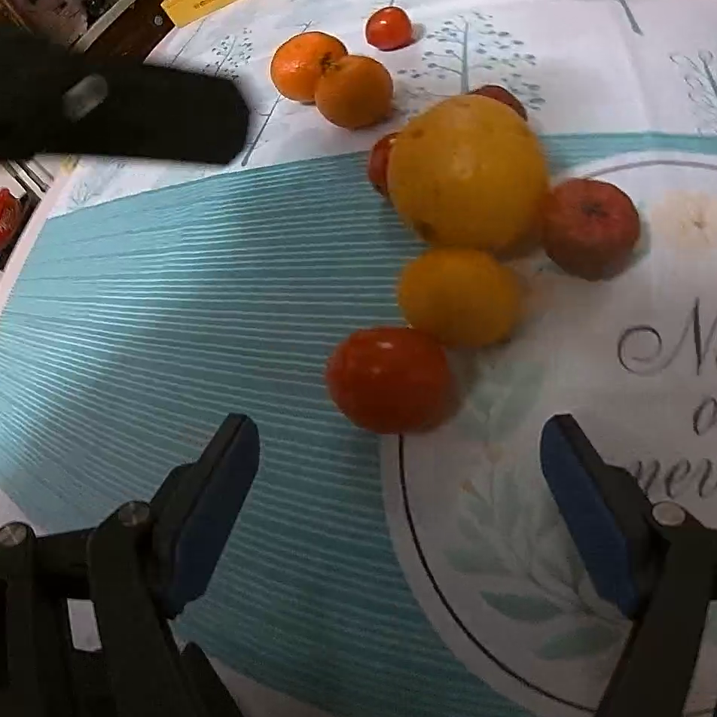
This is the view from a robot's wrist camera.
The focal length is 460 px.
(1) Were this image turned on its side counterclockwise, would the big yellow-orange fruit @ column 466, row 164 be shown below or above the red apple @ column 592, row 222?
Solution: below
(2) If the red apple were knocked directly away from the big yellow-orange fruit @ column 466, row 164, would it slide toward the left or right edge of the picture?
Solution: right
